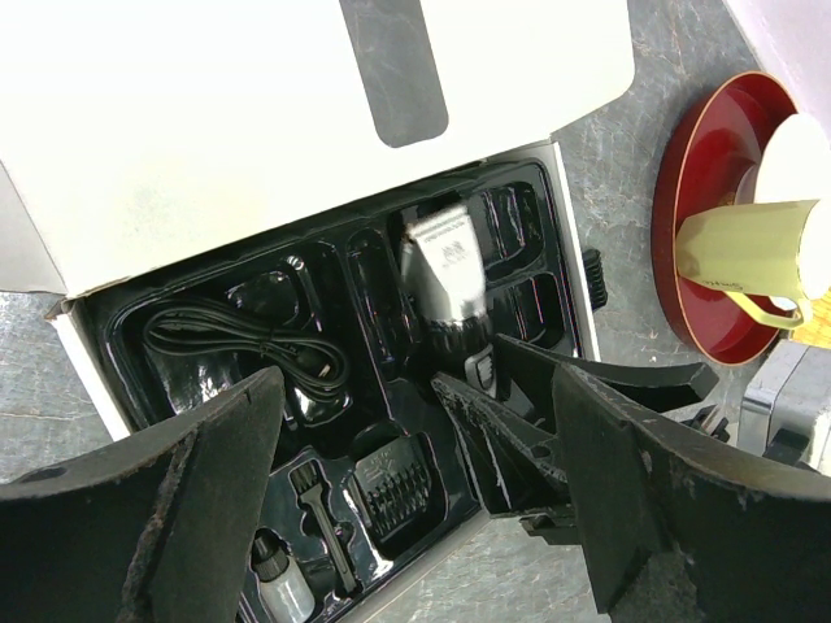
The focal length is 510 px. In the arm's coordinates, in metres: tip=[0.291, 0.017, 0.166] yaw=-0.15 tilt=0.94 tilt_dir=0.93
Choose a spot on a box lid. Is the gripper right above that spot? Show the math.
Box lid: pixel (172, 130)
Spot straight below the gripper: (279, 332)
Error right in the picture ~ -0.051 m
Error up in the picture ~ 0.084 m
Picture right, in the arm's axes = (cos(yaw), sin(yaw)) = (cos(-0.15), sin(-0.15)) = (0.989, -0.149)
Picture up, in the arm's axes = (-sin(yaw), cos(yaw)) = (0.149, 0.989)
Move = error right * picture right + error up * picture up = -0.051 * (0.989, -0.149) + 0.084 * (0.149, 0.989) = (-0.038, 0.091) m
Target = tip + move = (0.291, 0.017) + (-0.038, 0.091) = (0.253, 0.108) m
Distance to move = sqrt((-0.038)**2 + 0.091**2) = 0.099 m
Lined up (within 0.02 m)? 0.099 >= 0.02, so no
